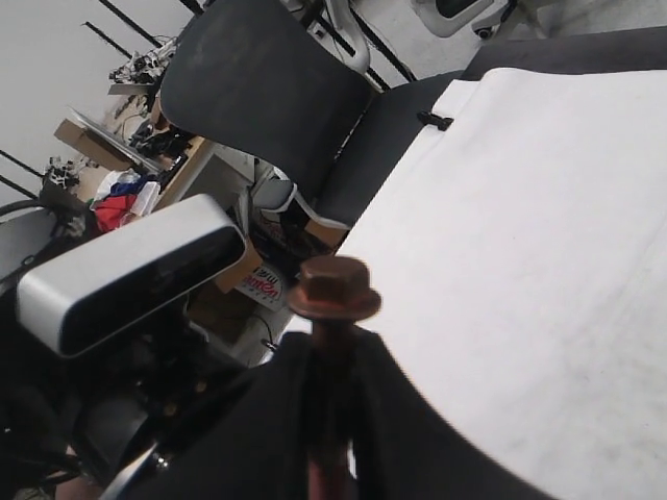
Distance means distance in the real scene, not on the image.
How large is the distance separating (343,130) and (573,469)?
1395mm

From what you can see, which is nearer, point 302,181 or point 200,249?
point 200,249

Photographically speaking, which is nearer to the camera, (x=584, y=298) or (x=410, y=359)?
(x=584, y=298)

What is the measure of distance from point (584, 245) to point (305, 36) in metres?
1.301

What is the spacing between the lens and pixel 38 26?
338.8 centimetres

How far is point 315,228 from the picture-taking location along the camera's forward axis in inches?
81.08

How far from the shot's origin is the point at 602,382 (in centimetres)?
39.6

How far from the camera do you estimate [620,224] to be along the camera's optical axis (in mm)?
457

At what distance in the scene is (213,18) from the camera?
1.446 meters

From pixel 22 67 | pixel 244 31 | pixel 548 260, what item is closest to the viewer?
pixel 548 260

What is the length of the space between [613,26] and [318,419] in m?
1.883

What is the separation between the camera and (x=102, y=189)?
202.1cm

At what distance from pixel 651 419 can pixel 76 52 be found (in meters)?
3.989

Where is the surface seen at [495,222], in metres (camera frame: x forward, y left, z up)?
(0.564, -0.175, 0.006)

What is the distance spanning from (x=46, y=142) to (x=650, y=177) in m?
3.873

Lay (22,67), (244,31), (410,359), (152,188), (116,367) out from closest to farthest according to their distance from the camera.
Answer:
(116,367) < (410,359) < (244,31) < (152,188) < (22,67)

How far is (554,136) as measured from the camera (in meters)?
0.572

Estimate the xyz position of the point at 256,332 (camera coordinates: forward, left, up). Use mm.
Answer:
(2180, 343, -449)

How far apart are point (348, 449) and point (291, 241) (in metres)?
2.066

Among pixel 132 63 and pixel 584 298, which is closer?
pixel 584 298

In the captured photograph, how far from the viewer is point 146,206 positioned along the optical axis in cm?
166.8

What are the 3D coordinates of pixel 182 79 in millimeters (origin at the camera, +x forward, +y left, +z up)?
(1398, 421, 404)

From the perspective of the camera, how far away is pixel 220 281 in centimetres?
195.2
